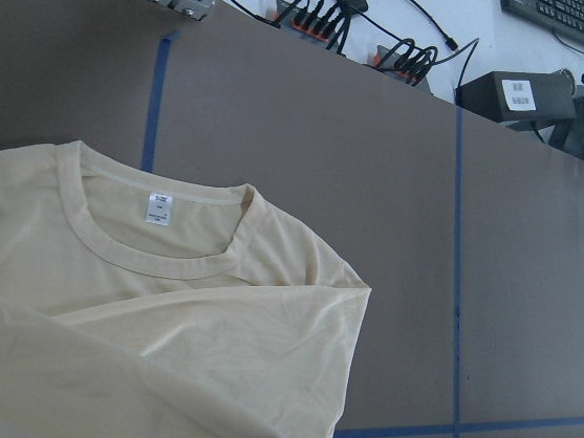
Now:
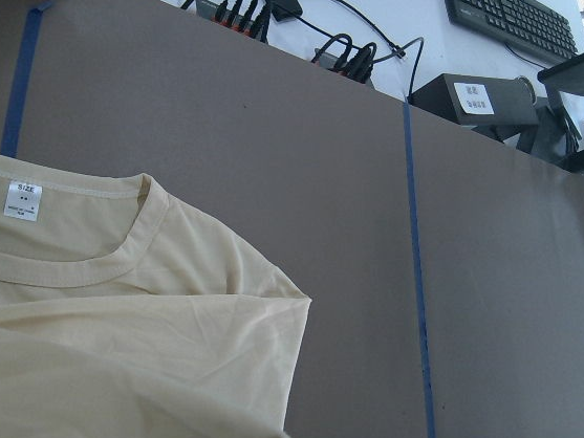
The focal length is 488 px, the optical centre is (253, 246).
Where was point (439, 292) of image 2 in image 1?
[473, 282]
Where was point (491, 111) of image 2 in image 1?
[533, 107]
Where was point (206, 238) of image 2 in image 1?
[292, 237]
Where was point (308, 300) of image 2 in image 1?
[369, 289]
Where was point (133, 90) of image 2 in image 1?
[237, 108]
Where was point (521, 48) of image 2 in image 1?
[567, 35]
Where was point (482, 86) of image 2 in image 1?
[528, 82]
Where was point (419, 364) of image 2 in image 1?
[452, 342]
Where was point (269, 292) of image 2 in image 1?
[339, 282]
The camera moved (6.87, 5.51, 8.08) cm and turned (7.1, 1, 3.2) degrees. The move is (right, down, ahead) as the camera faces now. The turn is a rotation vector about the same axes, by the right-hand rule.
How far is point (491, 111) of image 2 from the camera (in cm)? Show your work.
Same point in image 1: (533, 107)
Lens distortion: small
Without the rotation = (533, 107) rotated by (-7.1, -1, -3.2) degrees = (508, 157)
Parallax in y = 157 − 111 = 46 px
Pixels from centre = 157 − 246 = -89 px
Depth = (focal length × move down − pixels from centre × move ahead) ÷ parallax = (488 × 5.51 − (-89) × 8.08) ÷ 46 = (2688.88 − (-719.12)) ÷ 46 = 3408 ÷ 46 = 74.1 cm
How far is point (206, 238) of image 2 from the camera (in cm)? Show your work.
Same point in image 1: (292, 237)
Lens distortion: small
Without the rotation = (292, 237) rotated by (-7.1, -1, -3.2) degrees = (285, 296)
Parallax in x = 285 − 206 = 79 px
Pixels from centre = 285 − 253 = 32 px
Depth = (focal length × move right − pixels from centre × move ahead) ÷ parallax = (488 × 6.87 − 32 × 8.08) ÷ 79 = (3352.56 − 258.56) ÷ 79 = 3094 ÷ 79 = 39.2 cm
